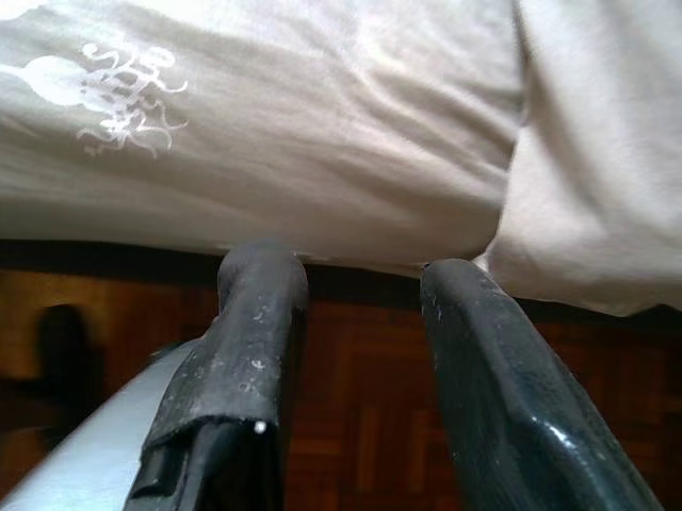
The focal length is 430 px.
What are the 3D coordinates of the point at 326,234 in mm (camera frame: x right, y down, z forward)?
(-6, -8, 225)

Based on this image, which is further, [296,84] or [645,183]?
[296,84]

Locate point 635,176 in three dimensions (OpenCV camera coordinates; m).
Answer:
(0.107, -0.026, 0.150)

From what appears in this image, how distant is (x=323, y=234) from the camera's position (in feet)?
0.738

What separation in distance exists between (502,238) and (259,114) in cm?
12.8

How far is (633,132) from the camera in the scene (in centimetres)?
15.0

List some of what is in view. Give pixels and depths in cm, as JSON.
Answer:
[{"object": "beige sheet", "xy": [321, 118], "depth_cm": 20.0}]

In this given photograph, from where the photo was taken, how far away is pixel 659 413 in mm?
867

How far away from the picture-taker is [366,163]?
0.670 ft

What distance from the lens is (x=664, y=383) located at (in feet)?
2.856

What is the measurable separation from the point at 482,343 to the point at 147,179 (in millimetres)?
189

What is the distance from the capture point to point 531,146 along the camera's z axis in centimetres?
19.5

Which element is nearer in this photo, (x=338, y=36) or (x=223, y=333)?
(x=223, y=333)

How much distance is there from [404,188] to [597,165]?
0.082 metres

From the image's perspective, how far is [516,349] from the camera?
0.062m

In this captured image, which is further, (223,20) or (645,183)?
(223,20)

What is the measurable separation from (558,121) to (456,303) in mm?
135

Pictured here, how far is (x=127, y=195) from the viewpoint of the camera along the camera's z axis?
21.3cm
